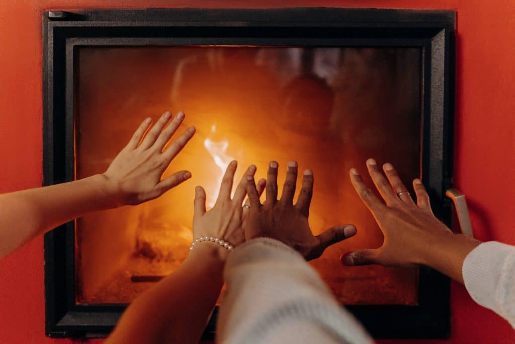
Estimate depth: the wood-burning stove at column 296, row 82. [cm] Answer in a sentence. Along the camera's viewing axis, the wood-burning stove at column 296, row 82 is 82.3 centimetres out.
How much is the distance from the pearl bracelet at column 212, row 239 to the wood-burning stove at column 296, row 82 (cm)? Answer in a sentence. The pearl bracelet at column 212, row 239 and the wood-burning stove at column 296, row 82 sit about 31.5 centimetres from each other.
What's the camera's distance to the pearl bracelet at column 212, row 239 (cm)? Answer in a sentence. Along the camera's viewing axis, the pearl bracelet at column 212, row 239 is 72.4 centimetres out.
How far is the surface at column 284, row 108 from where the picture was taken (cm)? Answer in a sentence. Judging by eye, the surface at column 284, row 108 is 82.6 centimetres from the camera.
